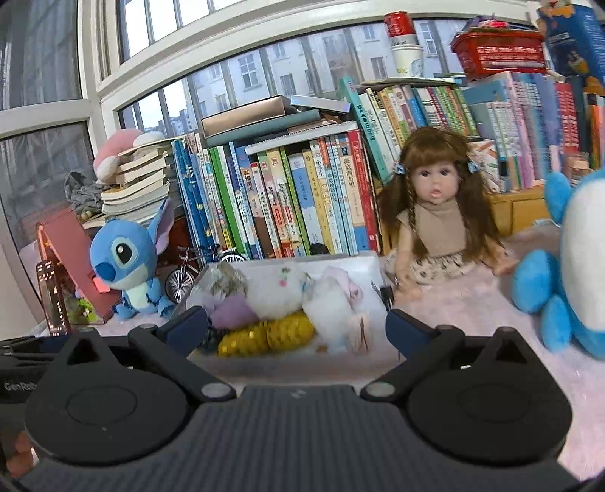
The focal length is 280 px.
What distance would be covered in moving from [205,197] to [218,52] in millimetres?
407

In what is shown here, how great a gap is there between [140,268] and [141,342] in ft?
1.349

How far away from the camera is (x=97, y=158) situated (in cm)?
52.0

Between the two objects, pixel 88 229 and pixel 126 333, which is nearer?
pixel 126 333

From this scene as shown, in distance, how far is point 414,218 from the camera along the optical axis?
37.4cm

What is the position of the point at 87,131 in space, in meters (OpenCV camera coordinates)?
(-0.668, -0.345, 0.658)

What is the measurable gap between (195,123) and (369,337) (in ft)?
2.537

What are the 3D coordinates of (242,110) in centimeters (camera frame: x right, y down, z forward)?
(-10.1, -23.6, 46.5)

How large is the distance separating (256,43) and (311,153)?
362mm

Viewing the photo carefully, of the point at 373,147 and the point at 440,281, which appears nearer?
the point at 440,281

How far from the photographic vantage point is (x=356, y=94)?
1.439 feet

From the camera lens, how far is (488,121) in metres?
0.389

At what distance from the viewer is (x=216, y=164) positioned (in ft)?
1.636

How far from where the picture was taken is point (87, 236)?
49.7cm

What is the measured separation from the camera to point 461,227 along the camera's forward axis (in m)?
0.363

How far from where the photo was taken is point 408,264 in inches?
14.55

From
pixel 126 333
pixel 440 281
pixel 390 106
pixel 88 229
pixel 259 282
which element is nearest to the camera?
pixel 259 282

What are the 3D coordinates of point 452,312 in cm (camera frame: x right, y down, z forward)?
(19.2, 9.0, 30.7)

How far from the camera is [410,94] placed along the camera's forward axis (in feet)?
1.442

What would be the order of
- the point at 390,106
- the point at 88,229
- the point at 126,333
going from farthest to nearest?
1. the point at 88,229
2. the point at 390,106
3. the point at 126,333

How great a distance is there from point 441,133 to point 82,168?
2.958 ft

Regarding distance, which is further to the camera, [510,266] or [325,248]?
[325,248]

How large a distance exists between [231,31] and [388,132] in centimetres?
47.6
